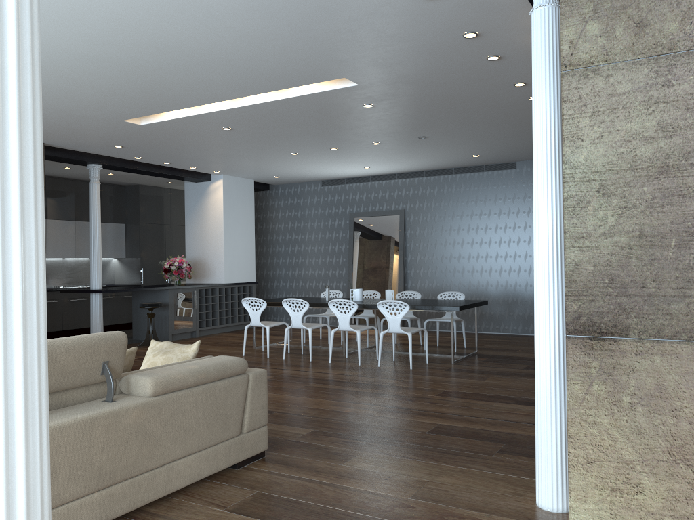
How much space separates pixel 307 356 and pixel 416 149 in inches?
139

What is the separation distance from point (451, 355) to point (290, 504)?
203 inches

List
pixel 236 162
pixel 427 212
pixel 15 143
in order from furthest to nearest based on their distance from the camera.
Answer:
pixel 427 212 → pixel 236 162 → pixel 15 143

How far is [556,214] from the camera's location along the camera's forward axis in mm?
3084

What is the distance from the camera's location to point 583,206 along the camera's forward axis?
2246 millimetres

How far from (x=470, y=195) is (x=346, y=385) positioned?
220 inches

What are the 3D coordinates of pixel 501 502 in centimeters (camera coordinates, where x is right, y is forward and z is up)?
(83, 320, -129)

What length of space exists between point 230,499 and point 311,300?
5.86 metres

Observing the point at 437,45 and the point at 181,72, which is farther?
the point at 181,72

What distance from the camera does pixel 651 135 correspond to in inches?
84.0

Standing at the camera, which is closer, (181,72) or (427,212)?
(181,72)

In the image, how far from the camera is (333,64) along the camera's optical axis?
5.16 metres

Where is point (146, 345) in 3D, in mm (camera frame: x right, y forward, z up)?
(-3243, 9699, -1384)

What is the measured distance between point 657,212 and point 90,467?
2677mm

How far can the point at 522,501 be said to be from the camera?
322 cm

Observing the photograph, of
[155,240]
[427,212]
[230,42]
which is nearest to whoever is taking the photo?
[230,42]

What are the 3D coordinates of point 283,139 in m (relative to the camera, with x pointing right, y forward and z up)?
(-0.87, 8.20, 1.65)

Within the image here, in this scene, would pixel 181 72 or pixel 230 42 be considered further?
pixel 181 72

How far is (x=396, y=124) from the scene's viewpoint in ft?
24.4

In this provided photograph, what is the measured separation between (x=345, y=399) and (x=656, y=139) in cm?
409

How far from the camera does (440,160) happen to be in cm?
1012

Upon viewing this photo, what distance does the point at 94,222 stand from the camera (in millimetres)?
9384

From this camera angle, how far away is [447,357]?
8.03 m
